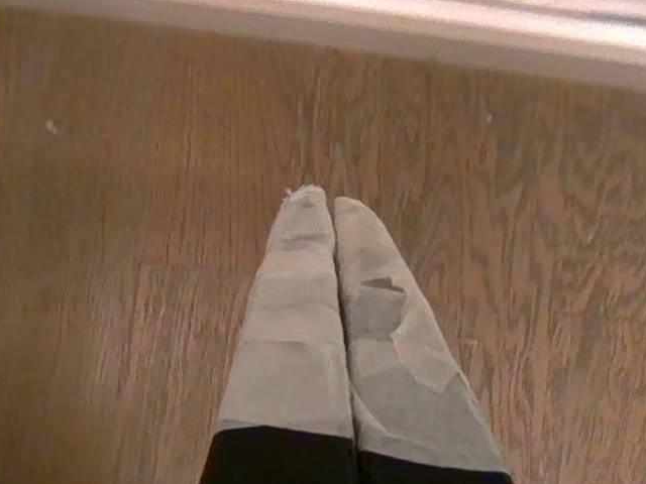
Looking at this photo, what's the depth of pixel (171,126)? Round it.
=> 59 centimetres
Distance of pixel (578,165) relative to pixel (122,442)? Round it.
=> 49 centimetres
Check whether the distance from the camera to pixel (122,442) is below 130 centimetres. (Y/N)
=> Y
